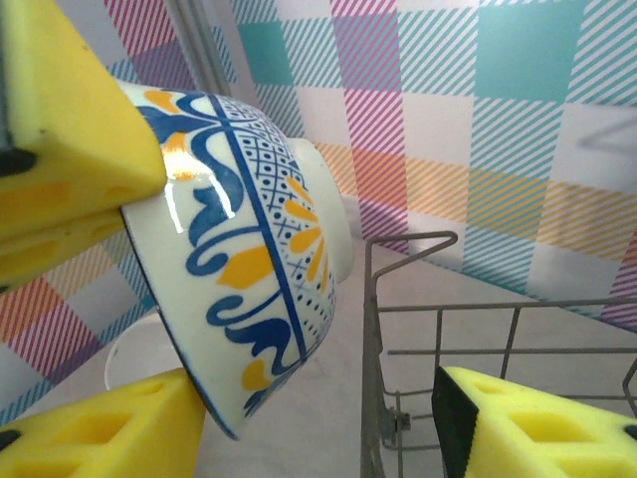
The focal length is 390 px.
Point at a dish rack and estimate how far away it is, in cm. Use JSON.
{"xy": [388, 437], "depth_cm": 39.6}
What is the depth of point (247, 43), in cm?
57.9
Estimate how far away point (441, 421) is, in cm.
8.9
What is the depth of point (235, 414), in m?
0.091
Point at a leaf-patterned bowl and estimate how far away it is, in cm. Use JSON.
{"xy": [242, 244], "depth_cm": 8.4}
